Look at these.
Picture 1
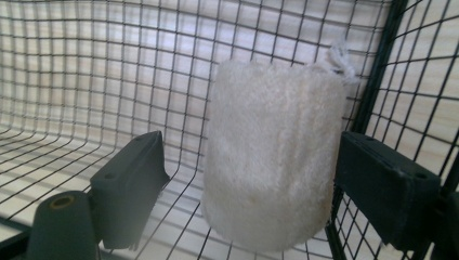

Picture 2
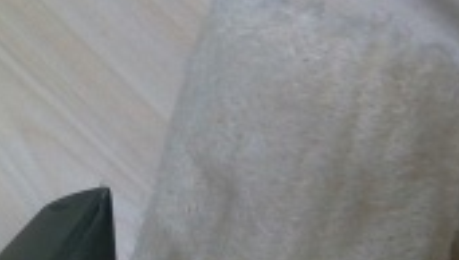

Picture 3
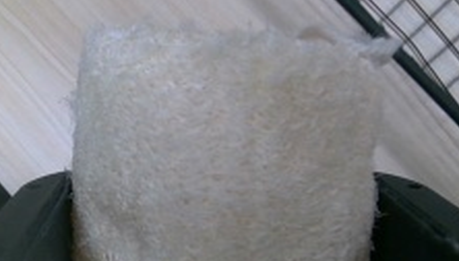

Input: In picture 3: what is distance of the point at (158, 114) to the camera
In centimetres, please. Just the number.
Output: 7.5
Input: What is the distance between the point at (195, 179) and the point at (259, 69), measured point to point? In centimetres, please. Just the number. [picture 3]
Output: 2.1
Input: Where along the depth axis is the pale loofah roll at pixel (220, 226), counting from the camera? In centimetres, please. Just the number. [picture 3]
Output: 7.6
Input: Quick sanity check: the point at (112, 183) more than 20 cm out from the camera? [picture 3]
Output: Nope.
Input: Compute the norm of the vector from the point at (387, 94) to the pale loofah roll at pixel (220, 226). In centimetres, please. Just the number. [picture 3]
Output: 15.2
